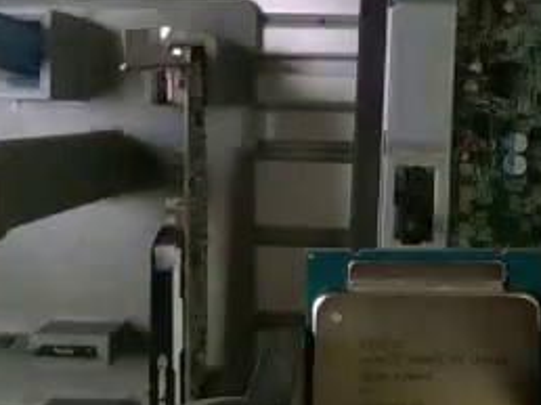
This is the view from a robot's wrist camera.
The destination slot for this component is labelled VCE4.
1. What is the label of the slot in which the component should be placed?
Slot VCE4
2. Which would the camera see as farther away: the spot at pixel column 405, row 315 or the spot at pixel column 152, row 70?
the spot at pixel column 152, row 70
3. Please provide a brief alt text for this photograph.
A processor with a metal lid appears in the lower right, with assorted computer hardware behind it.
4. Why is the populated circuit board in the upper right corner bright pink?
The board in the upper right corner is not pink; it is dark green.
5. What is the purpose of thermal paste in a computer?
Thermal paste fills tiny gaps between a chip and its cooler so that heat transfers more effectively.
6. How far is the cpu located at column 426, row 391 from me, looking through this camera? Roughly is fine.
136 millimetres
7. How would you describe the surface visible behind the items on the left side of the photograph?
It is a plain, pale grey or whitish surface.
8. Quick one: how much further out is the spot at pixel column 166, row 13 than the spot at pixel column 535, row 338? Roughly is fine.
246 millimetres
